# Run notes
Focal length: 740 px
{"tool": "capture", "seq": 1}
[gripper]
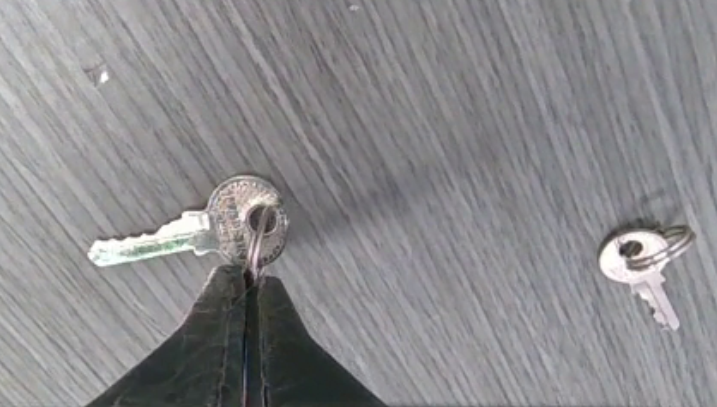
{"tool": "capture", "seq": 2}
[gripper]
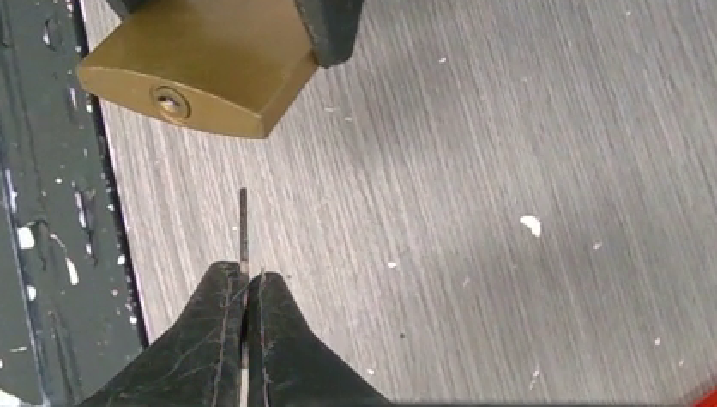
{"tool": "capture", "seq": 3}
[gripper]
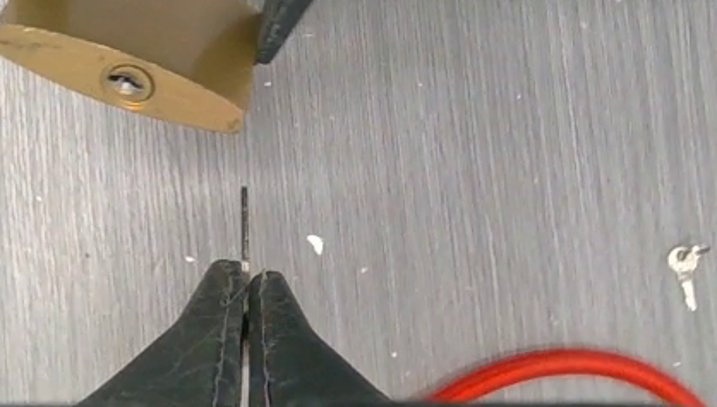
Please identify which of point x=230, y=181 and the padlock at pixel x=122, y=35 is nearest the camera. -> For point x=230, y=181 versus the padlock at pixel x=122, y=35, closer to the camera is the padlock at pixel x=122, y=35.
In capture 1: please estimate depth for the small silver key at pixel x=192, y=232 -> The scene depth at the small silver key at pixel x=192, y=232 is 15.7 cm.
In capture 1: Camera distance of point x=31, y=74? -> Point x=31, y=74 is at a depth of 13.5 cm.
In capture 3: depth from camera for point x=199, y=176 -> The photo places point x=199, y=176 at a depth of 35.8 cm.
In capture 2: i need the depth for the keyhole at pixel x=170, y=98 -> Along the camera's viewing axis, the keyhole at pixel x=170, y=98 is 20.6 cm out.
